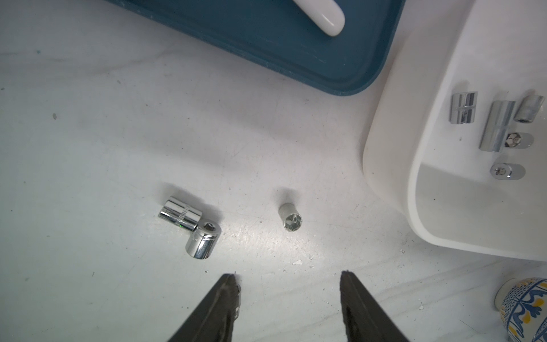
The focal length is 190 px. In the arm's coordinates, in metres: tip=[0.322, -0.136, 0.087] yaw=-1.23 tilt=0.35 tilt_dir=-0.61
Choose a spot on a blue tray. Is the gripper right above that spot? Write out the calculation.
Blue tray: pixel (265, 30)
Where the gripper would land: (256, 212)
Error right in the image ≈ 0.010 m
Error up in the image ≈ 0.124 m
Image right, in the arm's axes = (cos(yaw), sin(yaw)) = (cos(-1.23), sin(-1.23)) = (0.334, -0.942)
Image up, in the arm's axes = (-sin(yaw), cos(yaw)) = (0.942, 0.334)
Move = error right × image right + error up × image up = 0.010 × (0.334, -0.942) + 0.124 × (0.942, 0.334) = (0.120, 0.032) m
Goal = tip + move = (0.322, -0.136) + (0.120, 0.032) = (0.442, -0.104) m
Distance to move = √(0.120² + 0.032²) = 0.124 m
Lined up (within 0.02 m)? 0.124 ≥ 0.02, so no
